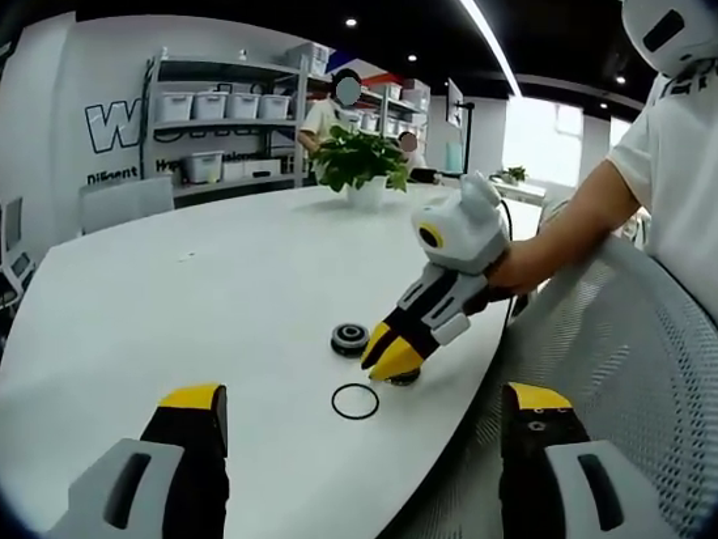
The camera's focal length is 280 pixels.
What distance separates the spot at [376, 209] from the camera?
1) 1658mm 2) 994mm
2)

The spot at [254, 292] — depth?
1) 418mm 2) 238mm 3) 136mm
1)

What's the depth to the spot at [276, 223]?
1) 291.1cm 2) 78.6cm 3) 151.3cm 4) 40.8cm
2)

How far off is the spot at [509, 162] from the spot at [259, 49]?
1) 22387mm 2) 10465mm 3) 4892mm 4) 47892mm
3)

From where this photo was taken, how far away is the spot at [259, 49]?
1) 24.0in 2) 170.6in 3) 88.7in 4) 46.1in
3)

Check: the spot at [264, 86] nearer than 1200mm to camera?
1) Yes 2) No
2)

